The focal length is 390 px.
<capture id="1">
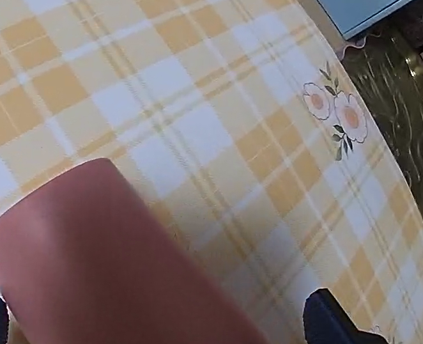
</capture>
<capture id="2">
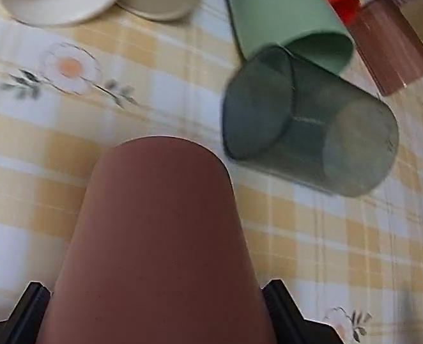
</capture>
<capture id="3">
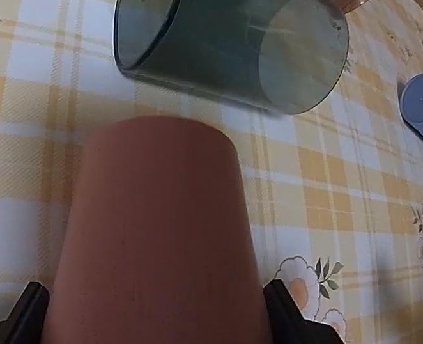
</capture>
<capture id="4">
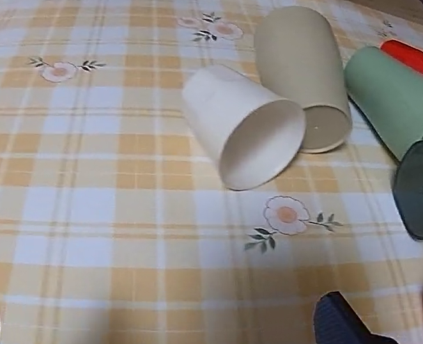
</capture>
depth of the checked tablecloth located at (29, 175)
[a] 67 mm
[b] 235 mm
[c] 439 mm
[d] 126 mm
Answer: [b]
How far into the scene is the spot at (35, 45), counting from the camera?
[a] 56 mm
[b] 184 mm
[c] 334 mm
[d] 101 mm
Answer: [c]
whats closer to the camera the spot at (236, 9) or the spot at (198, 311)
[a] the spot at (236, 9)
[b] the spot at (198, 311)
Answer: [b]
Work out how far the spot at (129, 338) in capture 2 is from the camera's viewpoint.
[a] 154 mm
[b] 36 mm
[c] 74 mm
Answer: [c]
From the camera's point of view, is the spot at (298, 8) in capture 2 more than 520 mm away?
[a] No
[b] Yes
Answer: [a]
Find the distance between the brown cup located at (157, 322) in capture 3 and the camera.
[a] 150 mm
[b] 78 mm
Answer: [b]
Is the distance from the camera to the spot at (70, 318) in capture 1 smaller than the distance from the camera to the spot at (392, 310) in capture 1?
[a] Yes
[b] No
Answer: [a]
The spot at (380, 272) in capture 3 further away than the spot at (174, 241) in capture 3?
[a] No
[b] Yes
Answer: [b]
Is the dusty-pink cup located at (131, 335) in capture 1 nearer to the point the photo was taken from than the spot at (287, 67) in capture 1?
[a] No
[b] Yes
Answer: [b]
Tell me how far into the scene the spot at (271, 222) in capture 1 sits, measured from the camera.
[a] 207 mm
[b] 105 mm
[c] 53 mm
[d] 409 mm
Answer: [a]
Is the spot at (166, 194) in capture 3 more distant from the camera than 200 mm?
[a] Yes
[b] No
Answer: [b]
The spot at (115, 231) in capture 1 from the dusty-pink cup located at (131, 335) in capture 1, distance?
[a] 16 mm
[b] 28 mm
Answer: [b]
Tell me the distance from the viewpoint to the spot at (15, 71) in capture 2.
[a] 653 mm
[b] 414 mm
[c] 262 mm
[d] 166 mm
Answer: [d]
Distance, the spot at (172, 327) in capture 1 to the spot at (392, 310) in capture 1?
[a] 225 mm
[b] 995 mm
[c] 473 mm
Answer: [a]
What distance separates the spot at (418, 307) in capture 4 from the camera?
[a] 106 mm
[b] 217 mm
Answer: [b]
